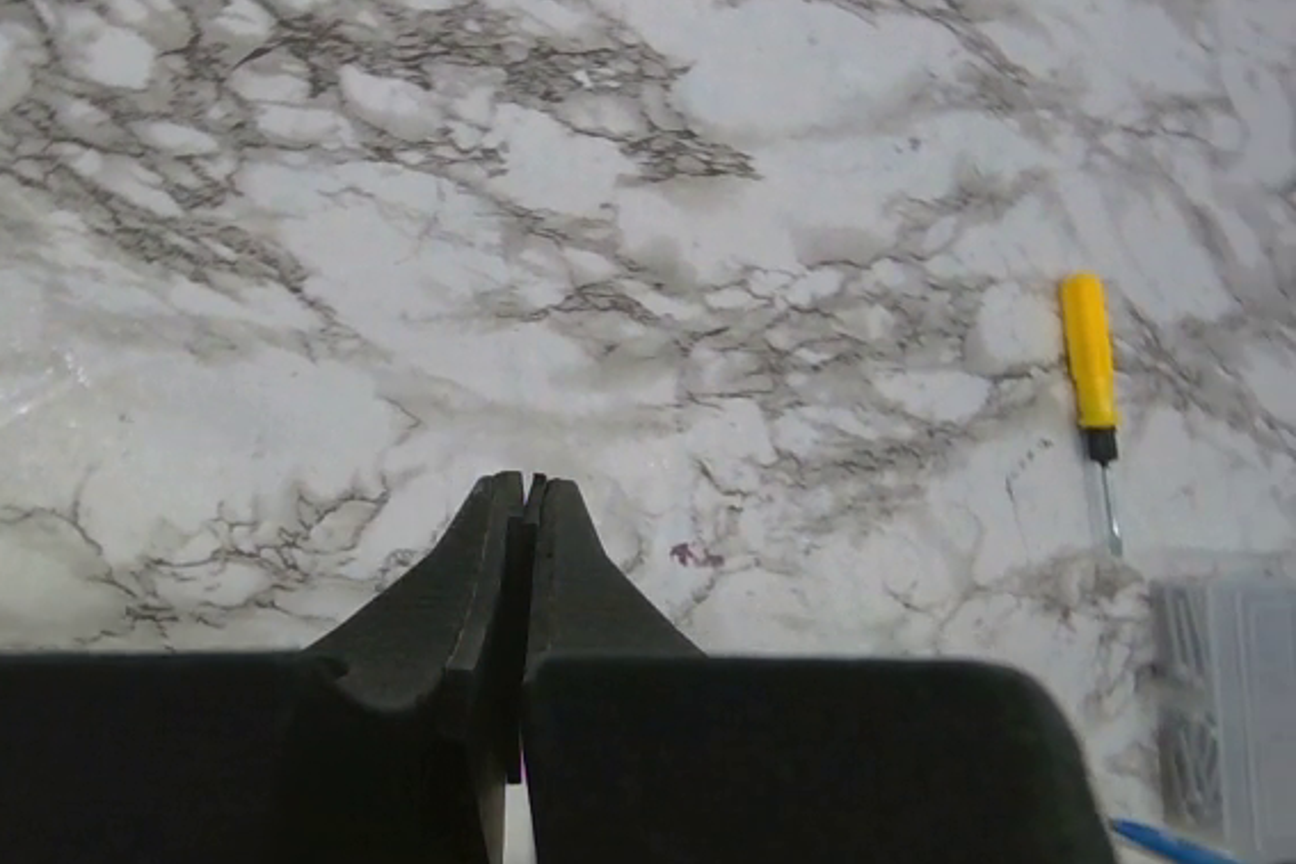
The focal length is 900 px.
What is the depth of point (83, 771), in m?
0.031
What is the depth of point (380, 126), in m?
0.326
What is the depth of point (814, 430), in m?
0.394
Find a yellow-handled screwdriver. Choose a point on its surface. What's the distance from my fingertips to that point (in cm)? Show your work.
Where the fingertips would meet: pixel (531, 499), depth ~ 14.9 cm
Yellow-handled screwdriver: pixel (1084, 316), depth ~ 46.7 cm
Forward = object depth - fingertip depth = 46.7 - 14.9 = 31.8 cm
Right of the fingertips ~ 27.6 cm
Down from the fingertips ~ -5.5 cm
Total distance = sqrt(forward**2 + right**2 + down**2) = sqrt(31.8**2 + 27.6**2 + (-5.5)**2) = 42.5 cm
